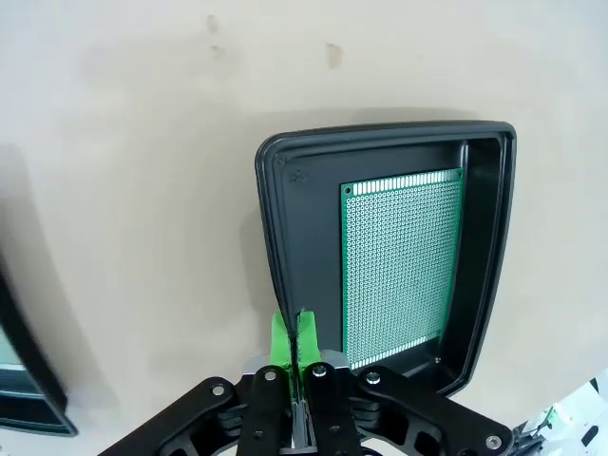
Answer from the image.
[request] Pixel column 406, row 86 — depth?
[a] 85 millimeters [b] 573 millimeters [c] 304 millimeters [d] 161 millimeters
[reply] [d]
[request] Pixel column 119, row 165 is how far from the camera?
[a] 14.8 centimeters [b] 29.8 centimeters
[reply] [a]
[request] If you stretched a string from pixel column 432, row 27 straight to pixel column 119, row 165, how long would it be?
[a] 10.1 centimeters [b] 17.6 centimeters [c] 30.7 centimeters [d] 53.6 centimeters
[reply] [b]
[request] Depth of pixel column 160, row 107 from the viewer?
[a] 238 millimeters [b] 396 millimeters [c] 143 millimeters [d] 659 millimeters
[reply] [c]
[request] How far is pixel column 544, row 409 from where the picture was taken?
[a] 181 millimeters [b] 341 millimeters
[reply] [b]
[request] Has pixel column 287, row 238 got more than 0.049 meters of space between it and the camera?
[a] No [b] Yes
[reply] [b]
